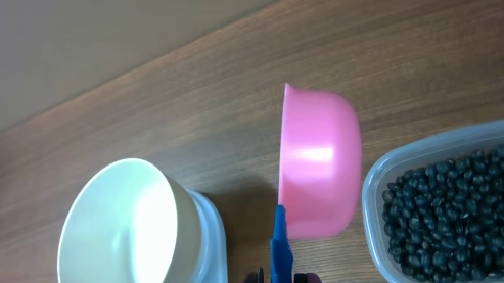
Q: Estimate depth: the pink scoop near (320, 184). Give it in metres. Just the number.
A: 0.128
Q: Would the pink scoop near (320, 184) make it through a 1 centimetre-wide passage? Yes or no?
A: no
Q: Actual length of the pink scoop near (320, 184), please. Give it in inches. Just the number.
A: 2.4
